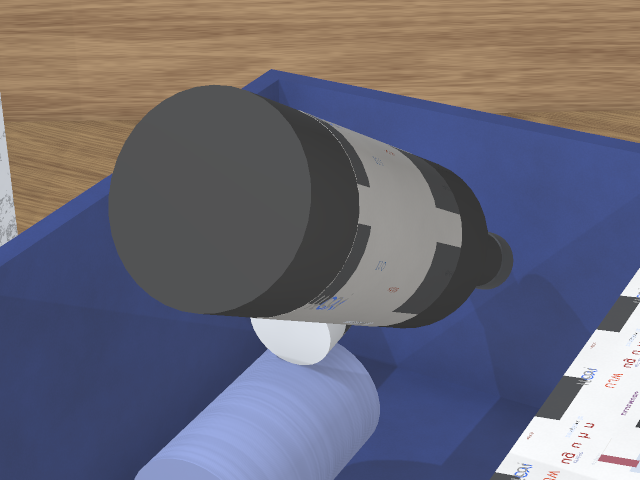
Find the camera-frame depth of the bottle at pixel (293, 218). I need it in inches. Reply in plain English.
The distance between the lens and the bottle at pixel (293, 218) is 18.2 in.
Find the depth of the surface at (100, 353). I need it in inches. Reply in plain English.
The distance between the lens and the surface at (100, 353) is 27.7 in.
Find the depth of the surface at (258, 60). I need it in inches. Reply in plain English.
The distance between the lens and the surface at (258, 60) is 134.7 in.
